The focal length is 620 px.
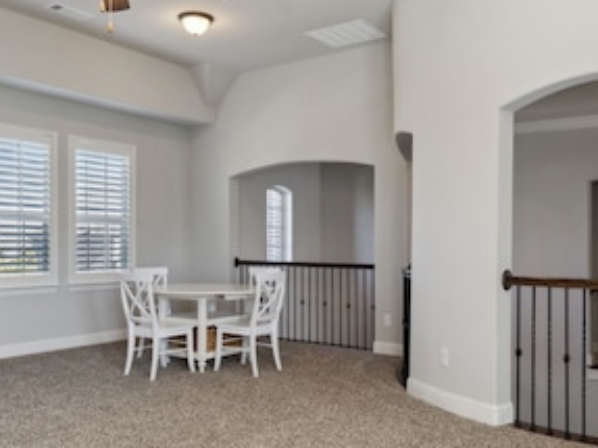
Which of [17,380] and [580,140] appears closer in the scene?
[17,380]

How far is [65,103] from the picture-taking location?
262 inches

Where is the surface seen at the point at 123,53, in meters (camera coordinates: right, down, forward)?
(-1.87, -1.82, 6.72)

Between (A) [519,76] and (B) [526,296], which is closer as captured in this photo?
(A) [519,76]

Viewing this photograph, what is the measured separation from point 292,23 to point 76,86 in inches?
88.9

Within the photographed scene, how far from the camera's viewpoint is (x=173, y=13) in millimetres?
5782

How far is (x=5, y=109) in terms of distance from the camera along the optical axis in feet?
20.3

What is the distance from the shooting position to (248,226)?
8413 millimetres

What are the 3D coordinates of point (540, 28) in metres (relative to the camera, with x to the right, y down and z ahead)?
(1.46, -1.17, 3.79)

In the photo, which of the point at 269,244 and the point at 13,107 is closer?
the point at 13,107

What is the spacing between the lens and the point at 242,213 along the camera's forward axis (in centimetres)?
823

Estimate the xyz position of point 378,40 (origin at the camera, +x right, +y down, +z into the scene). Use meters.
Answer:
(0.81, -1.87, 6.43)

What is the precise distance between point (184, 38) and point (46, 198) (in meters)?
2.20

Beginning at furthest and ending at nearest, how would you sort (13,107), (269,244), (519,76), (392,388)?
(269,244), (13,107), (392,388), (519,76)

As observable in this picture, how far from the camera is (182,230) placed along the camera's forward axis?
26.3 ft

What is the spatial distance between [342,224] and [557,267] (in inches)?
179

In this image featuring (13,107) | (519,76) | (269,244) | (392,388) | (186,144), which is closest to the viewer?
(519,76)

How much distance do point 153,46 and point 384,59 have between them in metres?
2.47

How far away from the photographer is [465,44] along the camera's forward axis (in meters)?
4.23

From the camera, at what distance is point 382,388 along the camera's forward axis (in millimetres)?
4892

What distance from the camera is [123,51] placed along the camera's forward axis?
672 cm

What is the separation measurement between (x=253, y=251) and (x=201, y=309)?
307 cm

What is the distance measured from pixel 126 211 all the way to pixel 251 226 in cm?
184
